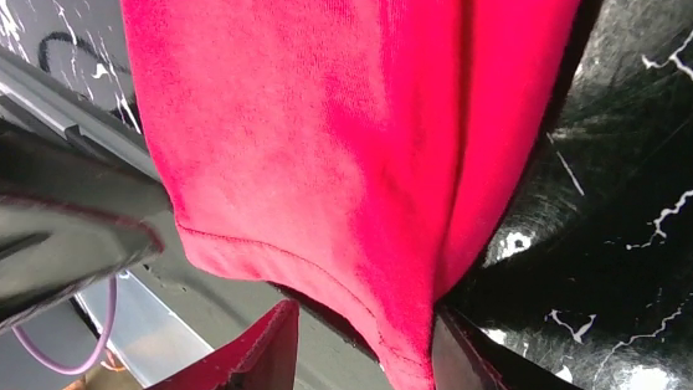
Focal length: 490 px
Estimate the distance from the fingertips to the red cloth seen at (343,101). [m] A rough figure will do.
0.06 m
